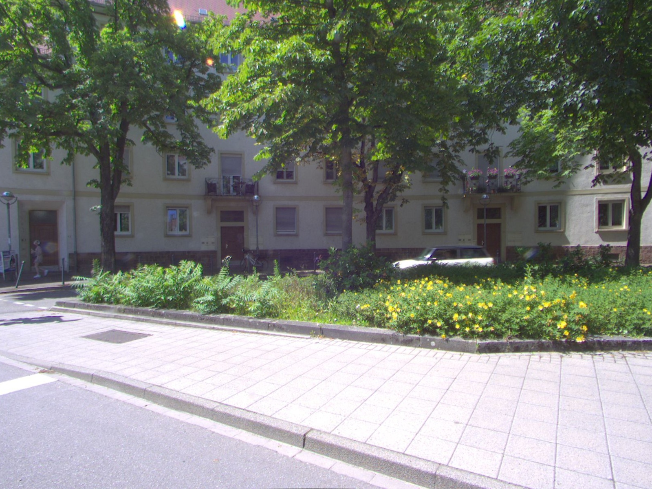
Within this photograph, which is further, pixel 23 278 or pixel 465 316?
pixel 23 278

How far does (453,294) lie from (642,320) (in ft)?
7.15

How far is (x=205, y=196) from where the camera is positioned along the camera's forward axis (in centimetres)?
2187

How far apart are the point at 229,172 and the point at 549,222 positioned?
18.8 m

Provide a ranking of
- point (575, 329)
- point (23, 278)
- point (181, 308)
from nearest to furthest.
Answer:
point (575, 329), point (181, 308), point (23, 278)

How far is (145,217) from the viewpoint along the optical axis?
21590 millimetres

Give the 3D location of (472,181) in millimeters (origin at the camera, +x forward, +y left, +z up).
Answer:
(24204, -8675, 3579)

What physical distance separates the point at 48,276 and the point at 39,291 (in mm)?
4597

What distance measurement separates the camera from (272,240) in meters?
23.8

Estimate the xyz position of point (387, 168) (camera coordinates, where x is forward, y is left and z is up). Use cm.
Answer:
(2045, -309, 371)

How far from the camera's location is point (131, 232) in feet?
70.2

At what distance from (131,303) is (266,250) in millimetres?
14738

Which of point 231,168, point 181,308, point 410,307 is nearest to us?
point 410,307

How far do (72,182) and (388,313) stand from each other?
66.5ft

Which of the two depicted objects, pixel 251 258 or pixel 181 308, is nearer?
pixel 181 308

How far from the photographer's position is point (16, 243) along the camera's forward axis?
18.8 meters

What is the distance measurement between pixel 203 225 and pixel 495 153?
56.6 ft

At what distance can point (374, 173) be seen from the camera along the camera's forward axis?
809 inches

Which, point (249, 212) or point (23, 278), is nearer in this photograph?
point (23, 278)

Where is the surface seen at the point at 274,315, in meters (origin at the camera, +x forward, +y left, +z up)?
(6.96, 0.90, -1.20)

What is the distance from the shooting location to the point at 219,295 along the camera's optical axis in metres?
7.62

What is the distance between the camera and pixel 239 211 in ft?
77.2

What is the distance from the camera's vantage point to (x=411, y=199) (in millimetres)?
24509
